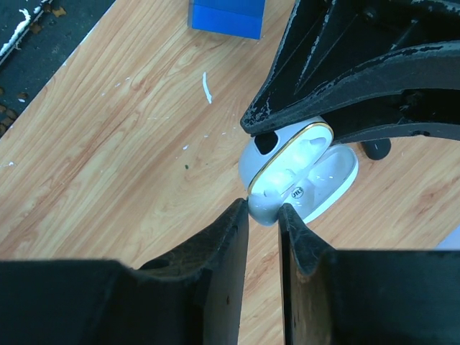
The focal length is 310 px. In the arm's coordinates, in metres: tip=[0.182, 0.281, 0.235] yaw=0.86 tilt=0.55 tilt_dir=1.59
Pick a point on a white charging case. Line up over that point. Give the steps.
White charging case: pixel (297, 172)
Going straight down, the gripper lands at: (259, 203)
Offset right in the image ≈ 0.022 m
Offset up in the image ≈ 0.011 m
Image right, in the arm's axes = (cos(yaw), sin(yaw)) = (cos(0.86), sin(0.86)) = (0.652, 0.758)
Image up, in the arm's axes = (-sin(yaw), cos(yaw)) = (-0.758, 0.652)
Move = offset right * image right + offset up * image up = 0.022 * (0.652, 0.758) + 0.011 * (-0.758, 0.652) = (0.006, 0.024) m
Target = tip + move = (0.182, 0.281) + (0.006, 0.024) = (0.188, 0.305) m
Distance to move = sqrt(0.006^2 + 0.024^2) = 0.025 m
Lined up before moving (within 0.02 m)? 0.025 >= 0.02, so no
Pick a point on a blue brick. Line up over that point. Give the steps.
Blue brick: pixel (230, 17)
Going straight down, the gripper lands at: (259, 203)
Offset right in the image ≈ 0.047 m, after correcting for the viewing angle (in raw pixels, the point is left of the landing spot)
Offset up in the image ≈ 0.073 m
Image right, in the arm's axes = (cos(yaw), sin(yaw)) = (cos(0.86), sin(0.86)) = (0.652, 0.758)
Image up, in the arm's axes = (-sin(yaw), cos(yaw)) = (-0.758, 0.652)
Move = offset right * image right + offset up * image up = 0.047 * (0.652, 0.758) + 0.073 * (-0.758, 0.652) = (-0.025, 0.083) m
Target = tip + move = (0.182, 0.281) + (-0.025, 0.083) = (0.157, 0.364) m
Distance to move = sqrt((-0.025)^2 + 0.083^2) = 0.087 m
Lined up before moving (within 0.02 m)? 0.087 >= 0.02, so no
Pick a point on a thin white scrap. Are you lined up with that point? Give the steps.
Thin white scrap: pixel (205, 85)
Going straight down, the gripper lands at: (259, 203)
Offset right in the image ≈ 0.022 m, after correcting for the viewing angle (in raw pixels, the point is left of the landing spot)
Offset up in the image ≈ 0.006 m
Image right, in the arm's axes = (cos(yaw), sin(yaw)) = (cos(0.86), sin(0.86)) = (0.652, 0.758)
Image up, in the arm's axes = (-sin(yaw), cos(yaw)) = (-0.758, 0.652)
Move = offset right * image right + offset up * image up = 0.022 * (0.652, 0.758) + 0.006 * (-0.758, 0.652) = (0.010, 0.021) m
Target = tip + move = (0.182, 0.281) + (0.010, 0.021) = (0.192, 0.302) m
Distance to move = sqrt(0.010^2 + 0.021^2) = 0.023 m
Lined up (within 0.02 m)? 0.023 >= 0.02, so no
